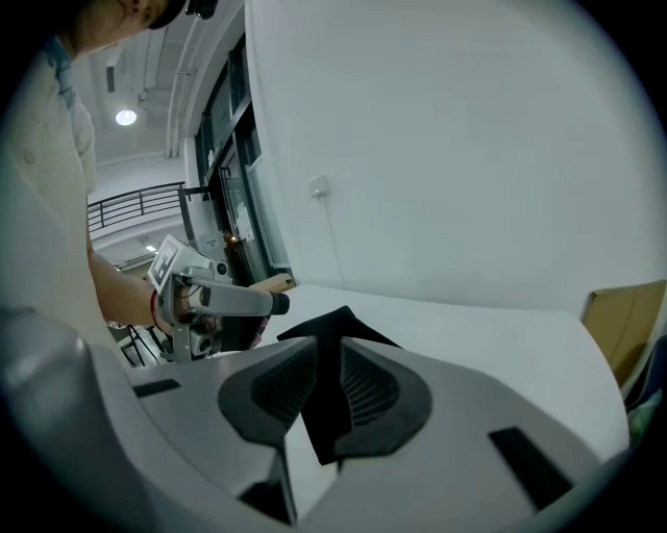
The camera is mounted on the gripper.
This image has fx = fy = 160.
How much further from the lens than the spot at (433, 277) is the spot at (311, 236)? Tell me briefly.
Around 13.5in deeper.
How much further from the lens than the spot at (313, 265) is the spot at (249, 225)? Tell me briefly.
Around 42.7in deeper.
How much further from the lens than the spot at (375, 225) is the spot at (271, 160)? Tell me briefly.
Around 9.9in deeper.
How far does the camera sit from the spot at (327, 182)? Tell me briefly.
Depth: 26.9in.
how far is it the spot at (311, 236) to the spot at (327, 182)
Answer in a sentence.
I'd say 12.0in.
